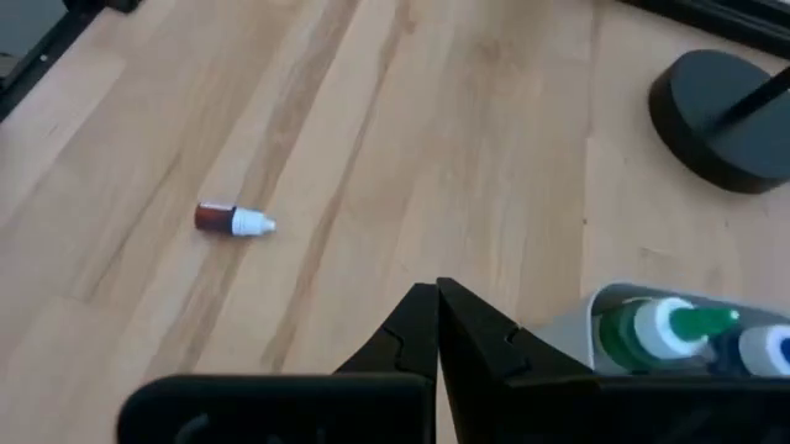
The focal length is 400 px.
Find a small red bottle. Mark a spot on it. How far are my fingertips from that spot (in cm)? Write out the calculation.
Where the fingertips would meet: pixel (435, 291), depth ≈ 10.9 cm
Small red bottle: pixel (235, 221), depth ≈ 25.0 cm
Ahead = object depth − fingertip depth = 25.0 − 10.9 = 14.1 cm
Right of the fingertips ≈ -11.2 cm
Down from the fingertips ≈ -2.0 cm
Total distance = √(ahead² + right² + down²) = √(14.1² + (-11.2)² + (-2.0)²) = 18.1 cm
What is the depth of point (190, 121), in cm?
28.9
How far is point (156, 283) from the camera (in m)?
0.242
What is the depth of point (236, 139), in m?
0.289
